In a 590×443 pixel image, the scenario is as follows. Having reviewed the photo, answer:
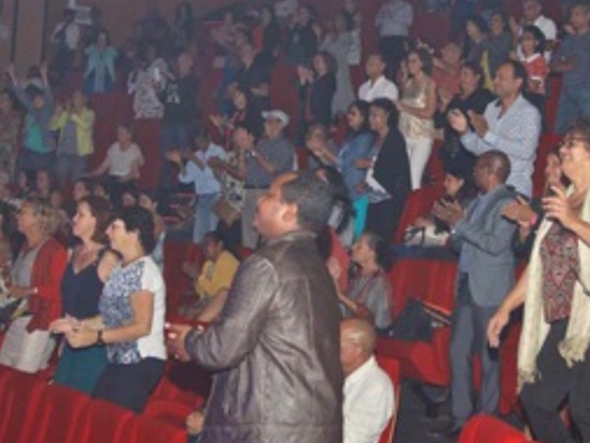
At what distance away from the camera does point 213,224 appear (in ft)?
27.6

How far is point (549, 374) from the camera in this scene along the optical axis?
11.3 feet

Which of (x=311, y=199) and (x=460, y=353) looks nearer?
(x=311, y=199)

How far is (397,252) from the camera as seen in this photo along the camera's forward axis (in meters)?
6.67

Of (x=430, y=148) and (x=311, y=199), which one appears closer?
(x=311, y=199)

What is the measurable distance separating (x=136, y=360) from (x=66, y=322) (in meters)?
0.29

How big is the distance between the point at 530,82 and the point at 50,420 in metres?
3.96

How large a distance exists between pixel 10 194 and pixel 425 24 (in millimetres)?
4159

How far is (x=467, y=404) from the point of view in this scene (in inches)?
186

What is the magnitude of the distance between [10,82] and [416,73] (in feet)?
22.3

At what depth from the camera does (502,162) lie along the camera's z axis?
4.82 m

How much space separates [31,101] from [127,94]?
0.94 meters

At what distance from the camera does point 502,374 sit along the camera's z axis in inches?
190

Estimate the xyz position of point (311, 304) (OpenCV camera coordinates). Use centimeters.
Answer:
(4, 20, 278)

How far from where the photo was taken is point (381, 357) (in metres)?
4.99

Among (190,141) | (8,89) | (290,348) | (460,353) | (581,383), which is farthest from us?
(8,89)

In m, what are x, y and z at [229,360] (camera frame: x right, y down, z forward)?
(-0.15, 0.33, 2.69)

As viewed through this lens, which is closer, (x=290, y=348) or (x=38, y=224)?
(x=290, y=348)

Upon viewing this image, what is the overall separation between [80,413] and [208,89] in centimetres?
798

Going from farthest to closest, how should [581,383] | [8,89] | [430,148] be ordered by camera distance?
1. [8,89]
2. [430,148]
3. [581,383]

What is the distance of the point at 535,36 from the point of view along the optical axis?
7288 millimetres

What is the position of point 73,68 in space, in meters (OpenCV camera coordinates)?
(-2.47, -1.71, 12.86)

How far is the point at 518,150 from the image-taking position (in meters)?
5.61
